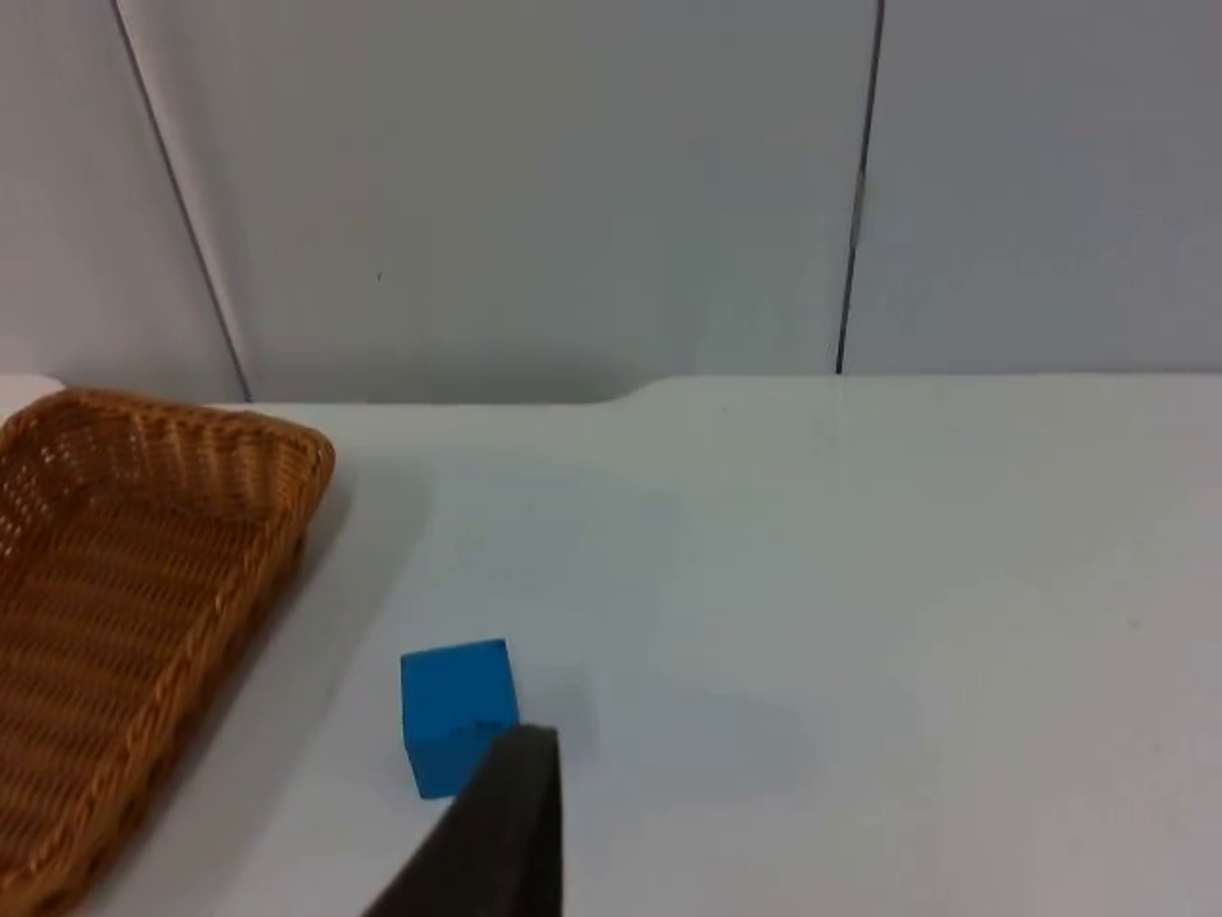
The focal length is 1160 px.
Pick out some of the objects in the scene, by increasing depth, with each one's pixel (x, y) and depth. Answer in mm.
- blue cube: [457, 700], 521 mm
- brown wicker basket: [144, 543], 657 mm

